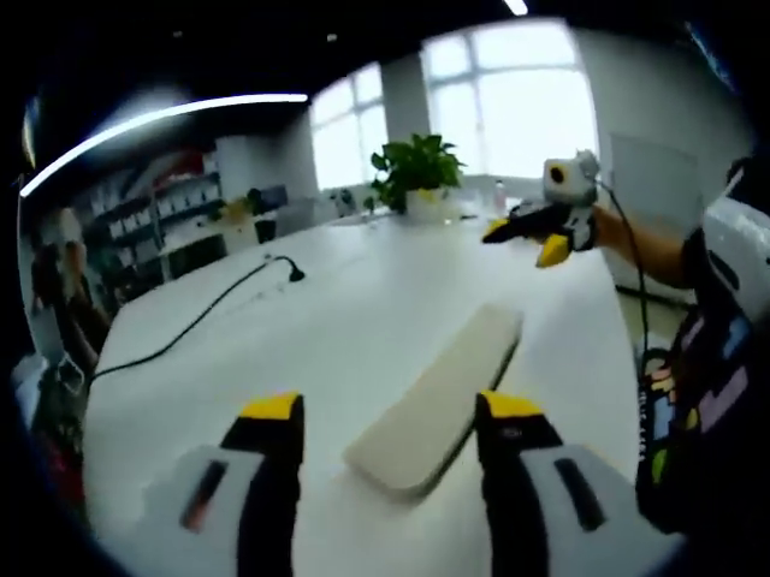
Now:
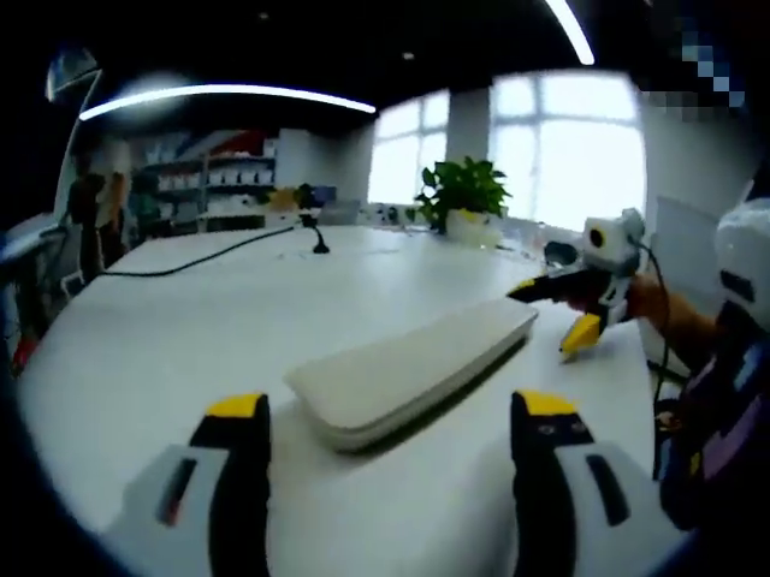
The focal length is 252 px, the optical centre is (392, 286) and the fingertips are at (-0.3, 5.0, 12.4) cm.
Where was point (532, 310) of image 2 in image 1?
[519, 313]
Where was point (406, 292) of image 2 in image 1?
[395, 302]
